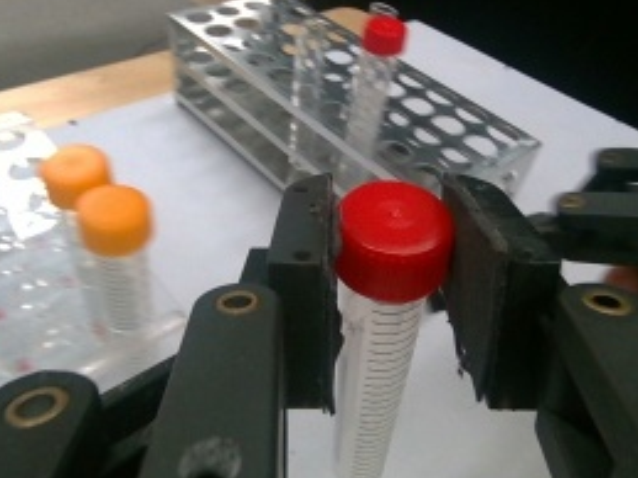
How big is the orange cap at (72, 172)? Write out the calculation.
Physical span ~ 2.0 cm
Opposite edges: (47, 190), (102, 153)
Apparent span = sqrt((102 - 47)**2 + (190 - 153)**2) = 66 px
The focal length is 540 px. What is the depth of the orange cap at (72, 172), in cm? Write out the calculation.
Depth = focal length * physical span / apparent span = 540 * 2.0 / 66 = 16.4 cm
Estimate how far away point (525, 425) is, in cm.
25.3
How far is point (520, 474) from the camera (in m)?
0.236
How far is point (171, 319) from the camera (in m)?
0.189
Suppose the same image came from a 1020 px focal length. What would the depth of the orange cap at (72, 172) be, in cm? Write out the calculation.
Depth = focal length * physical span / apparent span = 1020 * 2.0 / 66 = 30.9 cm
